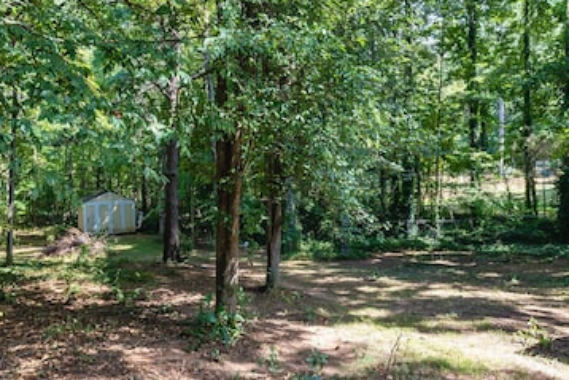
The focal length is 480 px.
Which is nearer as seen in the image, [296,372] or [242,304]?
[296,372]

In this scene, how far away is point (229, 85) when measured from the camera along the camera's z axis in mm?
5072

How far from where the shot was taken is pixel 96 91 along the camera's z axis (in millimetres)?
3379

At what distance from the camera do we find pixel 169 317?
6.42 meters

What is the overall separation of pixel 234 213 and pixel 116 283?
13.2 ft

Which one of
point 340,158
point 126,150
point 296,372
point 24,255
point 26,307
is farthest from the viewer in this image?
point 24,255

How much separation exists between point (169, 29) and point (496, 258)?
13306 mm

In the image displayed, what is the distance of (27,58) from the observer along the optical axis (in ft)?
10.9

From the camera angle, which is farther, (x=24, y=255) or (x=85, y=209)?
(x=85, y=209)

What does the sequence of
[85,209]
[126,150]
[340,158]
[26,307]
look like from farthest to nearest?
[85,209], [26,307], [340,158], [126,150]

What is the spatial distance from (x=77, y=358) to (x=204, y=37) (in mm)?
3250

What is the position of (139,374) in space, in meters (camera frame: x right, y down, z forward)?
(-1.29, 1.63, 4.24)

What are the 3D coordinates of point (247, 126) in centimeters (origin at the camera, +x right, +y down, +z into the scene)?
(-39, -67, 501)

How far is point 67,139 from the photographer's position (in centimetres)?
402

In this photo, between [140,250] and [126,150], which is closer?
[126,150]

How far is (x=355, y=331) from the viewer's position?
20.8ft

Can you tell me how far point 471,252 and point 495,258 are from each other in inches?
45.4

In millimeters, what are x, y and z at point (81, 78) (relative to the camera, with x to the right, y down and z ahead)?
(-1351, -742, 3182)

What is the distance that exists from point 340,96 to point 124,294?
499cm

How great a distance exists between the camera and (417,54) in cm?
1409

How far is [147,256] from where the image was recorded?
14453 millimetres

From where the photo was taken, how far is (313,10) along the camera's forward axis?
5.89 m

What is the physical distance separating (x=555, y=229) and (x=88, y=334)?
16571 millimetres
